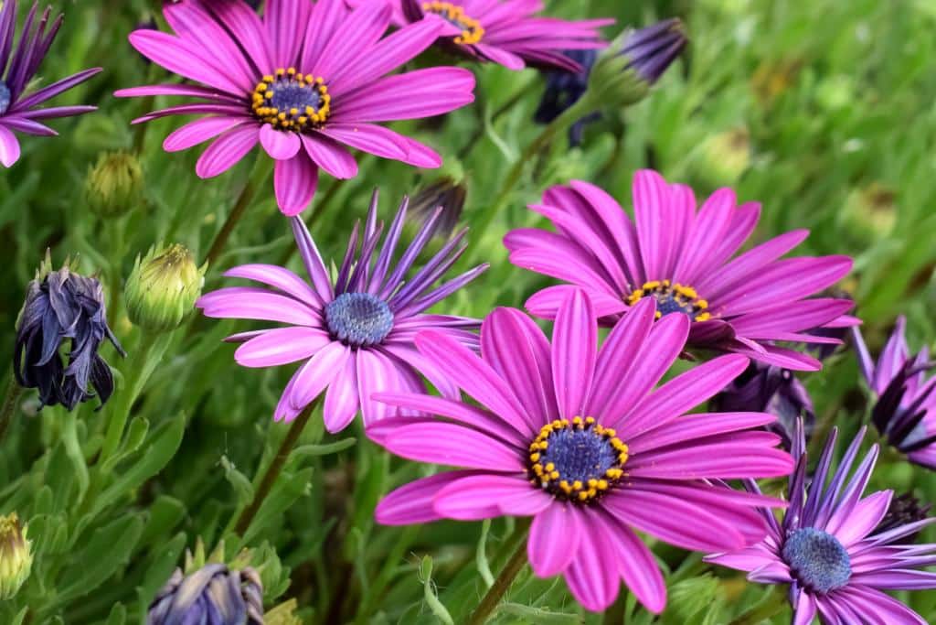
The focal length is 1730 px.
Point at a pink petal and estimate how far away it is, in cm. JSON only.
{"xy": [574, 353], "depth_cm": 26.9}
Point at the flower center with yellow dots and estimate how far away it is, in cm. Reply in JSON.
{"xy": [577, 459], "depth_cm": 26.0}
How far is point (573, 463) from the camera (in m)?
0.259
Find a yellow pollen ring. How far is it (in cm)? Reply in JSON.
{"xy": [556, 477], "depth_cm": 25.7}
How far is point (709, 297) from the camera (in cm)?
32.9
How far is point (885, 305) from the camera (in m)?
0.481
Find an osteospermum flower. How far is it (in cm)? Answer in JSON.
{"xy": [585, 447], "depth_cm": 26.2}
